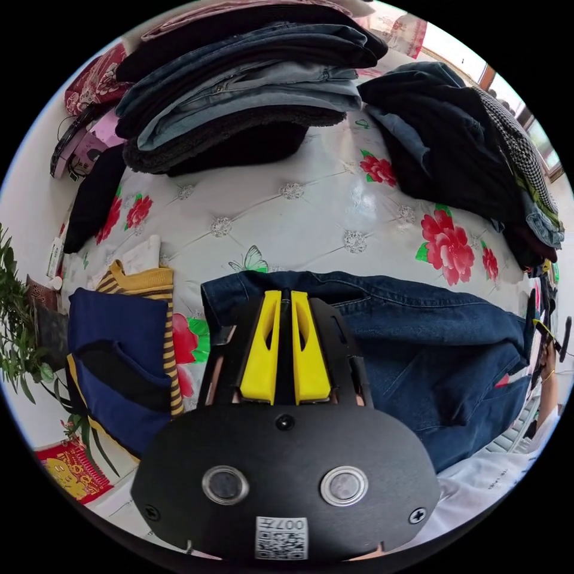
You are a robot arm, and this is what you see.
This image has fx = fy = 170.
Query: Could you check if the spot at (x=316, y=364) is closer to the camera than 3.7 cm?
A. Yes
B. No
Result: B
